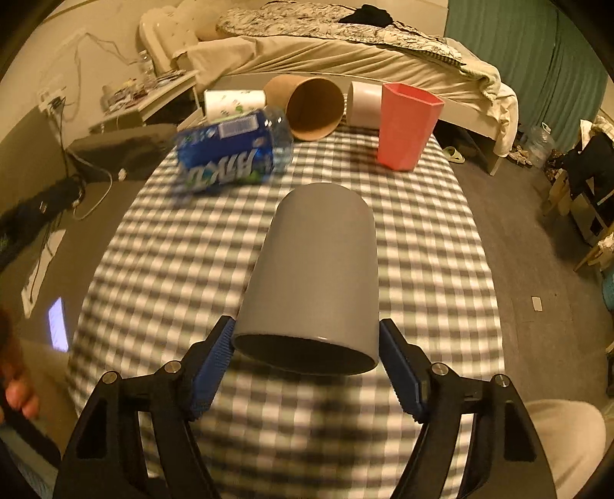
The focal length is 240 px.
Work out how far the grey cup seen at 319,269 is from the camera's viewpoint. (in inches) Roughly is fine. 4
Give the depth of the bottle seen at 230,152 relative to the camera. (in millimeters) 190
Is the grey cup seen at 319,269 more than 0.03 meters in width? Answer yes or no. yes
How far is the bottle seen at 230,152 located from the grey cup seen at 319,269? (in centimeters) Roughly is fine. 15
